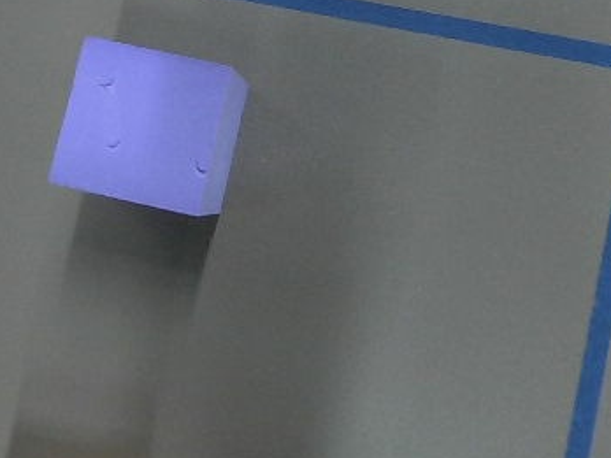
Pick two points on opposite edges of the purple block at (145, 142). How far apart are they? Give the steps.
Physical span ≈ 5.9 cm
Edge pixels: (133, 200), (166, 53)
Span in the image = √((166 − 133)² + (200 − 53)²) = 151 px
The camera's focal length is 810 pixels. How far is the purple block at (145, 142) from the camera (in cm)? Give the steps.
Depth = focal length × physical span / span in the image = 810 × 5.9 / 151 = 31.6 cm
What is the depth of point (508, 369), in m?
0.354
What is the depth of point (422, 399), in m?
0.356
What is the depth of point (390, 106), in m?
0.369
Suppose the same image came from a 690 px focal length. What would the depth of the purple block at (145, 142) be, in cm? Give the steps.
Depth = focal length × physical span / span in the image = 690 × 5.9 / 151 = 27.0 cm
